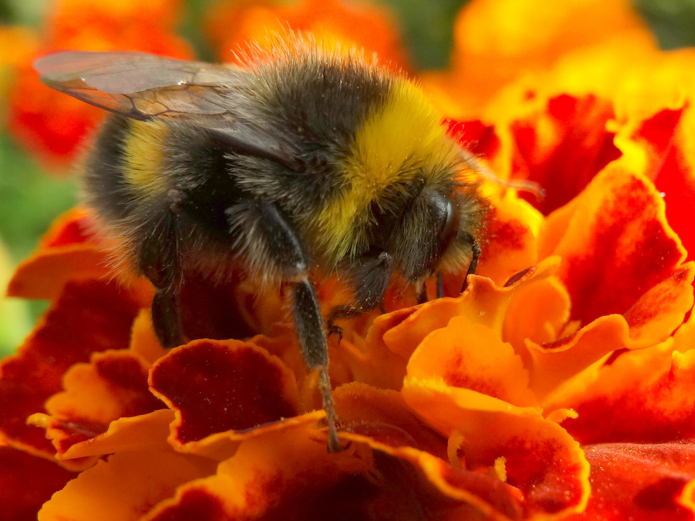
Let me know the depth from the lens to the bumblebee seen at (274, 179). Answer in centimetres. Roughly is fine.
Estimated at 4 centimetres.

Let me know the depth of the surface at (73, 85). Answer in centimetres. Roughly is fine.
Estimated at 4 centimetres.

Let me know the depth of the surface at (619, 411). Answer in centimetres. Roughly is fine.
Estimated at 4 centimetres.

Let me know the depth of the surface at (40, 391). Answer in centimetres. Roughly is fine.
Estimated at 4 centimetres.

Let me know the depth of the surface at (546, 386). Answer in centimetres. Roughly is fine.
Estimated at 4 centimetres.

